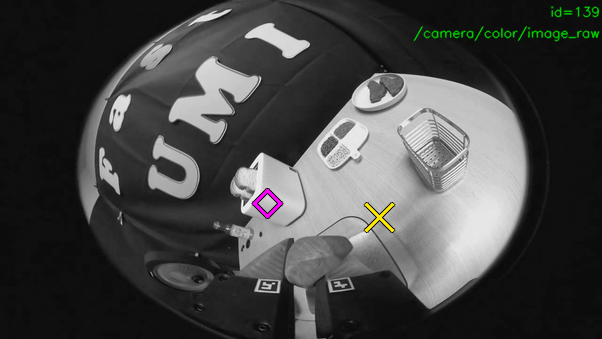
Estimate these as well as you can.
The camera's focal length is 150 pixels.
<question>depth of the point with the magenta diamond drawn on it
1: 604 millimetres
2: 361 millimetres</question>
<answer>2</answer>
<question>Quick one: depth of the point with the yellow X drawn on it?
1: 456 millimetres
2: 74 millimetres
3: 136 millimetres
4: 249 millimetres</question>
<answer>4</answer>
